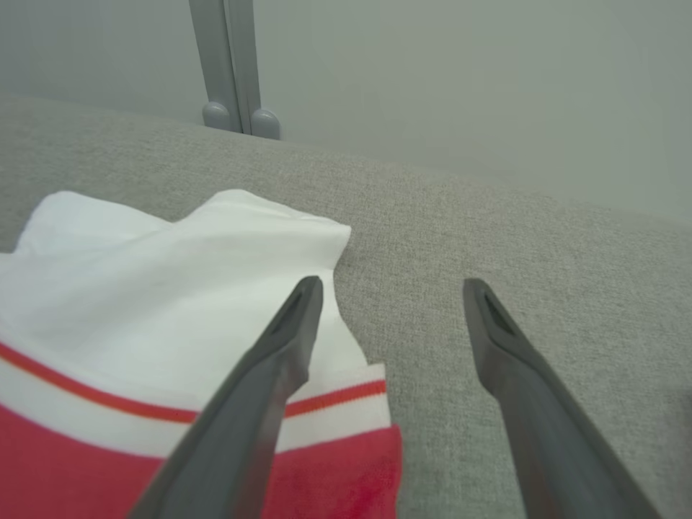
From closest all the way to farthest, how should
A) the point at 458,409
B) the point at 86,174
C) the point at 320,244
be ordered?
the point at 458,409 → the point at 320,244 → the point at 86,174

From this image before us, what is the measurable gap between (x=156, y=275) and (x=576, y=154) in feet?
1.832

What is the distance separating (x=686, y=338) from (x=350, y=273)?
0.183 meters

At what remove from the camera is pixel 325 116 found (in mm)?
511

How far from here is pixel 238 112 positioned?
52.7cm

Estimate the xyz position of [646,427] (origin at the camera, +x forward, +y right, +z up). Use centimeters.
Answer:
(13.3, 12.5, -7.0)

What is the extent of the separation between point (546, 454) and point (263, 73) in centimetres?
52.9

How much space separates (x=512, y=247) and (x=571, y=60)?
1.168ft

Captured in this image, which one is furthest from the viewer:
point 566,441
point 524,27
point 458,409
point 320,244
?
point 524,27

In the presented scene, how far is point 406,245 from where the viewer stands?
0.193 m

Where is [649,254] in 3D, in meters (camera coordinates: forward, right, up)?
(0.219, 0.206, 0.004)

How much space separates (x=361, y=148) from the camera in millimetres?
536

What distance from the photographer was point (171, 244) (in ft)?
0.494

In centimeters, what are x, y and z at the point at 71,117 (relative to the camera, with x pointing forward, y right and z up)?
(26.2, -19.5, 10.1)

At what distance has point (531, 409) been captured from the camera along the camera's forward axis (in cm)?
6.6

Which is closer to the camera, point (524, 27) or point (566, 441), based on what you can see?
point (566, 441)

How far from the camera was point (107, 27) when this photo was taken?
465 millimetres

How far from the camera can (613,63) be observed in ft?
1.295

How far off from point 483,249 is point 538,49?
0.354 m

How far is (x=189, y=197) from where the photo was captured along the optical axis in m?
0.204

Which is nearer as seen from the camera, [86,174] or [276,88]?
[86,174]

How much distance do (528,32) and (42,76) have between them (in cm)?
66.0

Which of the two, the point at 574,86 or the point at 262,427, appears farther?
the point at 574,86
